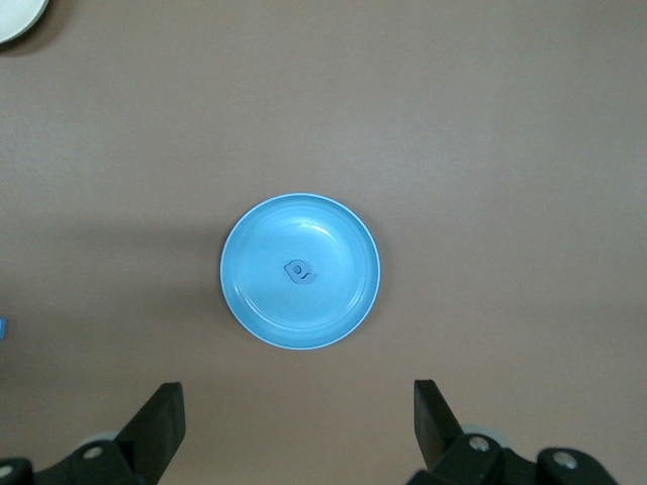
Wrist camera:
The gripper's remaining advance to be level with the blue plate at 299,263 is 13.1 inches.
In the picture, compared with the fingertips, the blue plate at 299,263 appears higher.
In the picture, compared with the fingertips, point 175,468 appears lower.
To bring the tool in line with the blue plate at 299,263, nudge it left.
